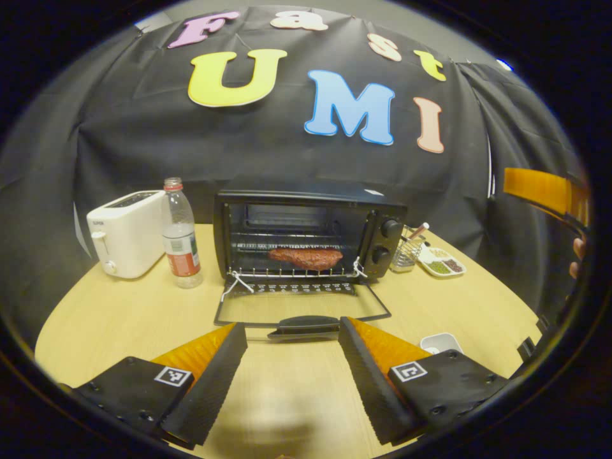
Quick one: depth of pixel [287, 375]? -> 8.1 inches
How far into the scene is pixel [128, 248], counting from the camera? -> 11.7 inches
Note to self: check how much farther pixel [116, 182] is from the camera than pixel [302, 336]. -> 9.5 inches
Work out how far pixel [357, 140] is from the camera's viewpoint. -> 26.5 inches
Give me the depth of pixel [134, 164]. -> 19.7 inches
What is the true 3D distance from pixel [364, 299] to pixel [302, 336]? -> 6.8 inches
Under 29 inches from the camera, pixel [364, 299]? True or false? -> true
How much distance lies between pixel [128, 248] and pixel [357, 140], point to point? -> 30.9 inches
